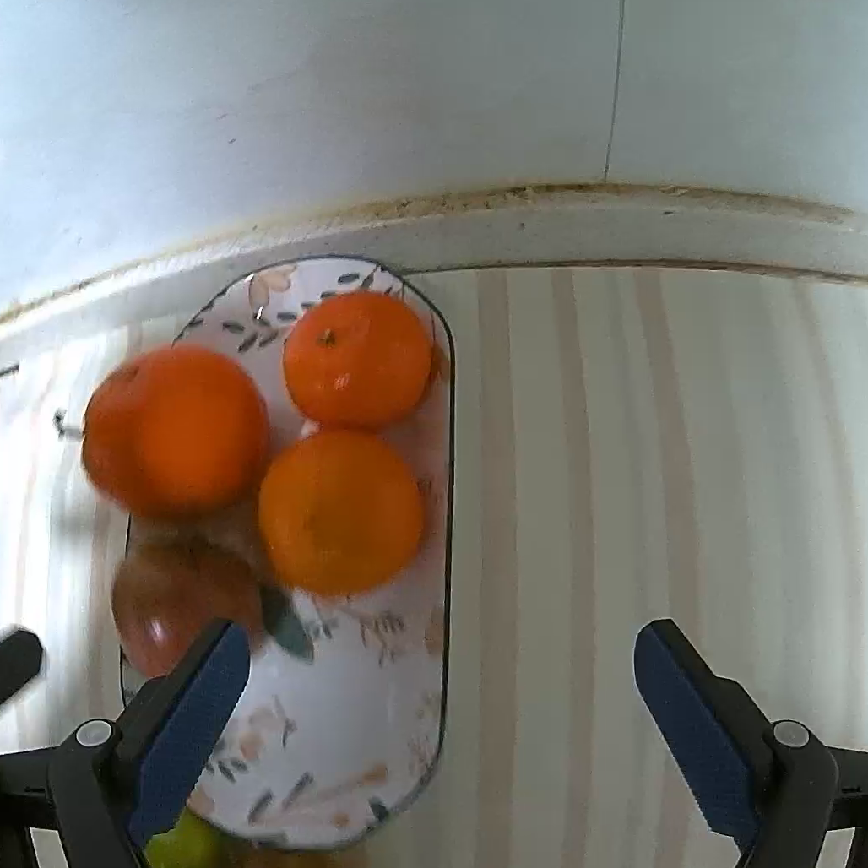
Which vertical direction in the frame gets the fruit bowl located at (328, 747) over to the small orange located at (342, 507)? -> Up.
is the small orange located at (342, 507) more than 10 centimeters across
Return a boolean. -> False
